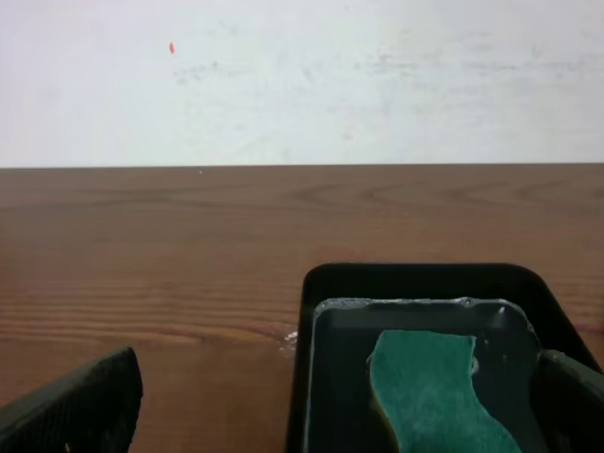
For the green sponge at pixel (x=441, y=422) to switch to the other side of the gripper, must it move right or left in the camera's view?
Left.
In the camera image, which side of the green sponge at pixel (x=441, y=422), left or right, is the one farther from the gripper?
Right.
